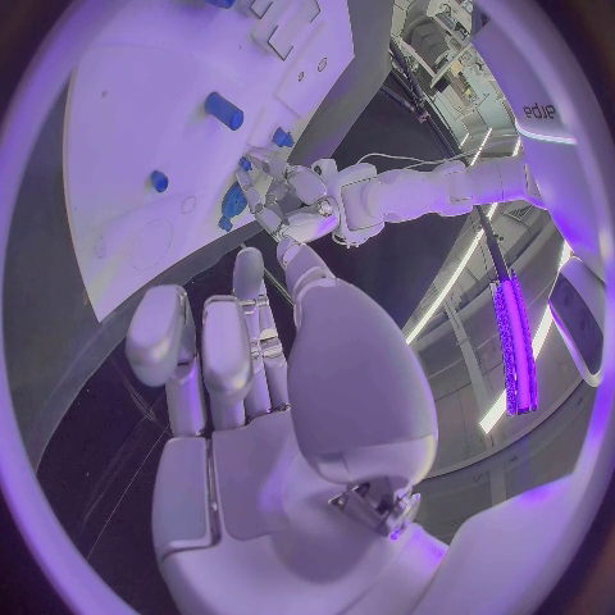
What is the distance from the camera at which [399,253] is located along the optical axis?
0.905 metres

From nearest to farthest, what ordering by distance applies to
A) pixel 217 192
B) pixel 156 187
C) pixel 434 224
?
pixel 156 187 < pixel 217 192 < pixel 434 224

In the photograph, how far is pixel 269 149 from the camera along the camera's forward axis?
25.8cm

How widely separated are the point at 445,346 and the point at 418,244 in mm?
2146

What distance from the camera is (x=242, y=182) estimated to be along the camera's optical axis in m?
0.233

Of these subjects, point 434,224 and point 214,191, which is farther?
point 434,224

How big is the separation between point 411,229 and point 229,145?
1016 millimetres

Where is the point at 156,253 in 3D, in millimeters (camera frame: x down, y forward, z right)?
(-59, 183, -196)

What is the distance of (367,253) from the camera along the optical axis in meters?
0.910

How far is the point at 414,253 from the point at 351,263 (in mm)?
414

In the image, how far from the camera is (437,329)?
7.728 feet

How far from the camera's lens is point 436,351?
2285 millimetres

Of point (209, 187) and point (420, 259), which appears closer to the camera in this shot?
point (209, 187)

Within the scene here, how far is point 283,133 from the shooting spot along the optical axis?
23.2cm

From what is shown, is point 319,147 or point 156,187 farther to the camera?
point 319,147

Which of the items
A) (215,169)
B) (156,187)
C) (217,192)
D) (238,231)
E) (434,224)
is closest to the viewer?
(156,187)

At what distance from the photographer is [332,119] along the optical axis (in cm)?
37.8

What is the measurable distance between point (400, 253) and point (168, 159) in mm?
1075

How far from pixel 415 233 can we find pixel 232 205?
3.333 feet

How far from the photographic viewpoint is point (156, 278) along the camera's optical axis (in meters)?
0.214

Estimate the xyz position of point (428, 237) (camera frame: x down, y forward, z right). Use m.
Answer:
(-0.343, 0.866, 0.788)

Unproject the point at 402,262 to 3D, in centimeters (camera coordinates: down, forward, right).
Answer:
(-21.6, 92.5, 61.4)

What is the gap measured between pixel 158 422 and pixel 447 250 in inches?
70.93
